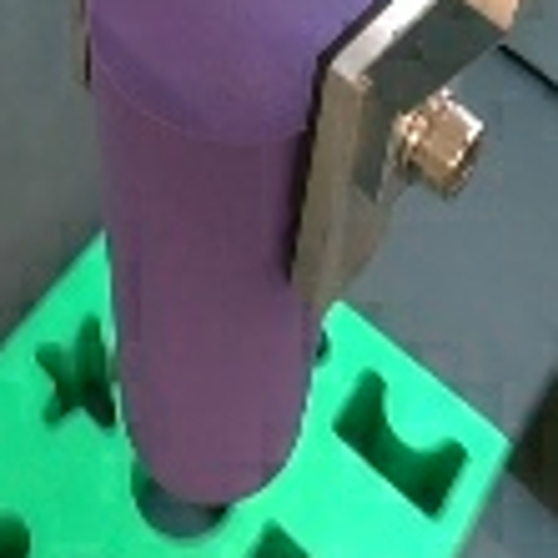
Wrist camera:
**Question:** Checking: how far is point (324,103) from my camera right now? (in millimetres) Spell it out.
**Answer:** one hundred fourteen millimetres

**Question:** Depth estimate for the green block at (42,490), please. (in millimetres) Spell it out.
**Answer:** three hundred sixty-nine millimetres

**Question:** Work out how far point (459,475) is from the camera's viewpoint. (in millimetres) Spell it out.
**Answer:** four hundred eight millimetres

